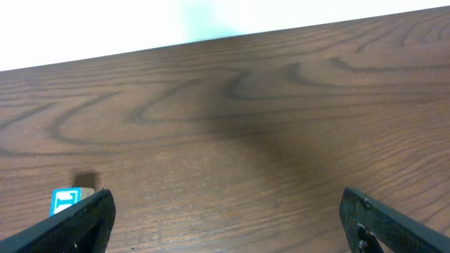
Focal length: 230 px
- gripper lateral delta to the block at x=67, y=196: Left 17 centimeters
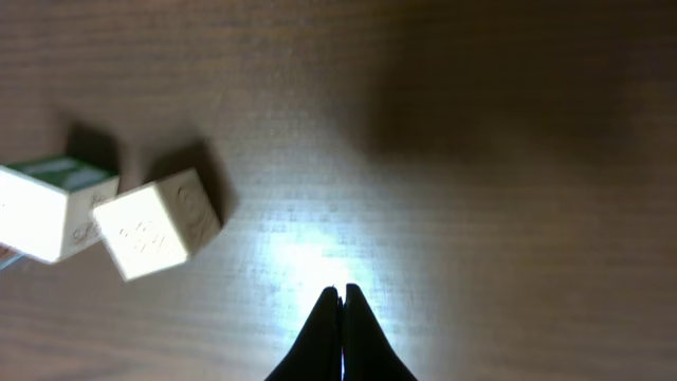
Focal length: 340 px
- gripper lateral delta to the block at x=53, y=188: Left 11 centimeters
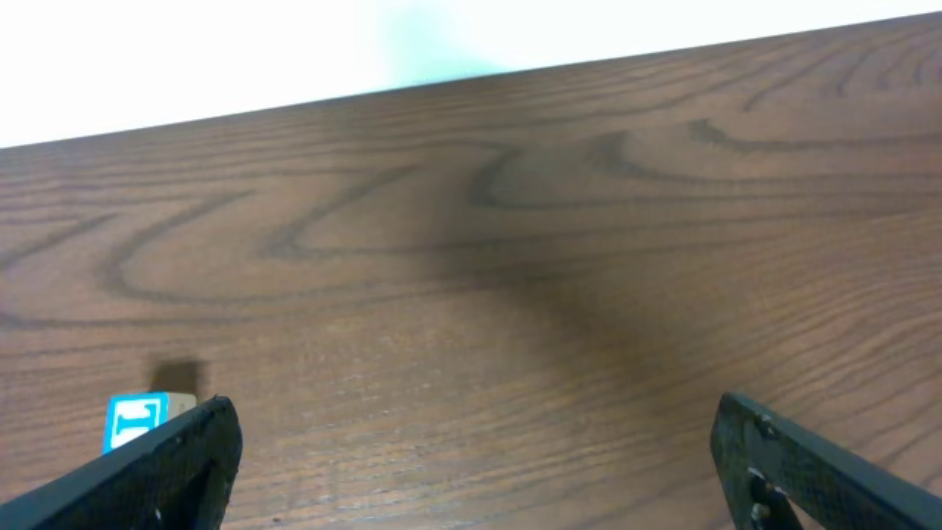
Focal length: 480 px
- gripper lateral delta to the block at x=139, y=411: Left 17 centimeters
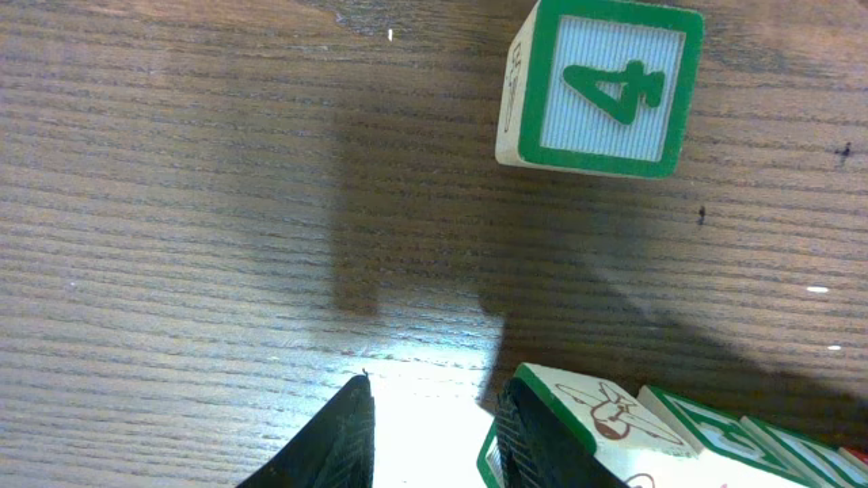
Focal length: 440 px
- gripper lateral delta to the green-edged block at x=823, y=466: Right 9 centimeters
